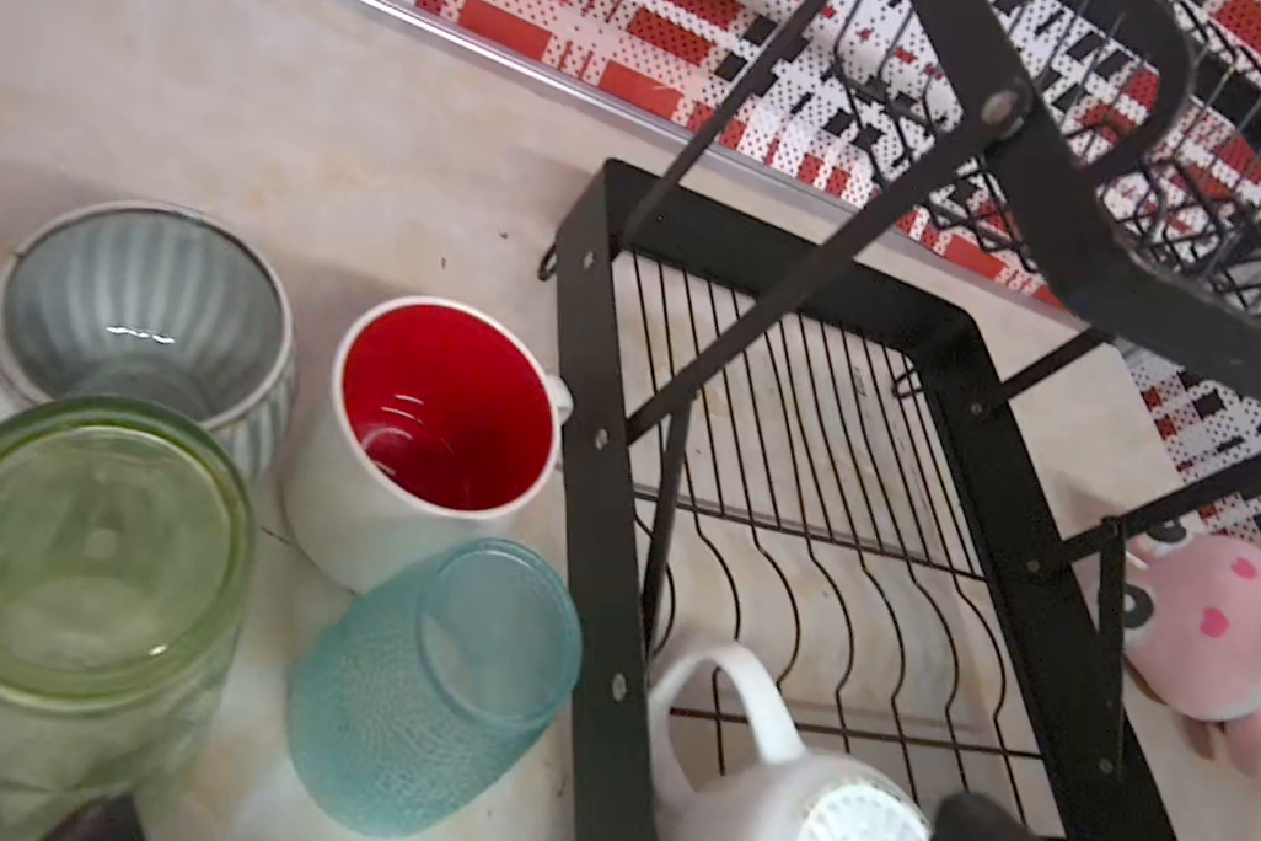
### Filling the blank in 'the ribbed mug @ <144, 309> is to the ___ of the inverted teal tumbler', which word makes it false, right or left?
right

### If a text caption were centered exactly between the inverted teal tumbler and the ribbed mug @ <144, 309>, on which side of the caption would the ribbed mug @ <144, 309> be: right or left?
left

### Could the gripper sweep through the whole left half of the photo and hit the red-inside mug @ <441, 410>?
yes

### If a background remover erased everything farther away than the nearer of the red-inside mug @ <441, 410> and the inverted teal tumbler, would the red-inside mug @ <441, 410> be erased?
yes

